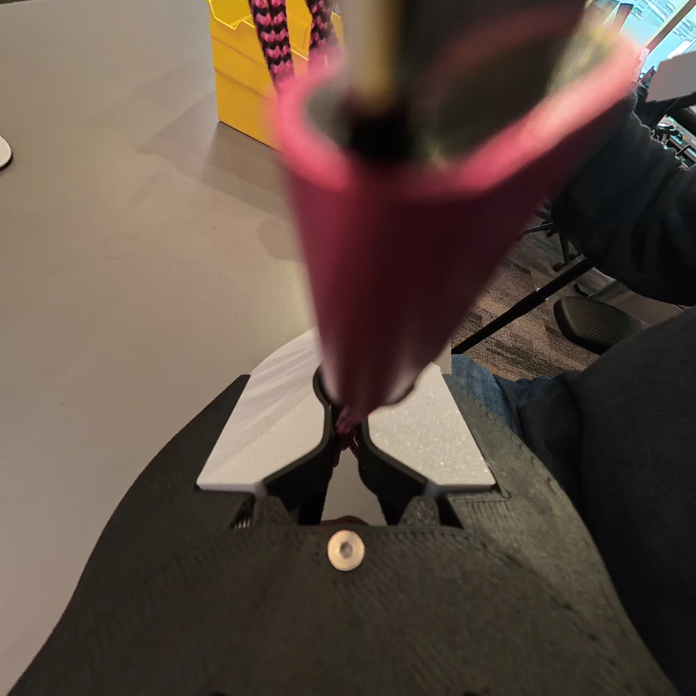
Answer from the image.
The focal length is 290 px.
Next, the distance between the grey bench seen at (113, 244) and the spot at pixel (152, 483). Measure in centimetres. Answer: 24 centimetres.
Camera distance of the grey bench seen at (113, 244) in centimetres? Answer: 23 centimetres.
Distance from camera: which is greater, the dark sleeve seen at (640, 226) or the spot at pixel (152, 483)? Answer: The dark sleeve seen at (640, 226).
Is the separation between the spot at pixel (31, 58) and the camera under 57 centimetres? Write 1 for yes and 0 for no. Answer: 1
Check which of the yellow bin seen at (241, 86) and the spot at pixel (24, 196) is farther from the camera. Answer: The yellow bin seen at (241, 86).
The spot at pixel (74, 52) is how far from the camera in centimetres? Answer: 32 centimetres.
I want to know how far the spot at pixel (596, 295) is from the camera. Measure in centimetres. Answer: 201 centimetres.
